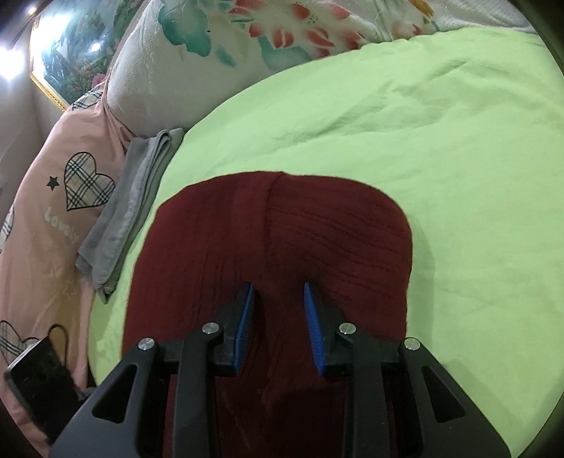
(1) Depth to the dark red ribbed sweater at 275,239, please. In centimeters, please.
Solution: The dark red ribbed sweater at 275,239 sits about 13.2 cm away.
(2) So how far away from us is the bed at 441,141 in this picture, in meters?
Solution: That's 0.131 m.
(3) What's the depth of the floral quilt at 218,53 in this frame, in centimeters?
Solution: Roughly 31.0 cm from the viewpoint.
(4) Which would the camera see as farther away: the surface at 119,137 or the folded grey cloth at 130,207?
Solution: The surface at 119,137, by depth.
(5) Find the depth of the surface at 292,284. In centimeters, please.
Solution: I'd say 11.7 cm.
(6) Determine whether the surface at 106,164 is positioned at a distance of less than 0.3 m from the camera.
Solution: No
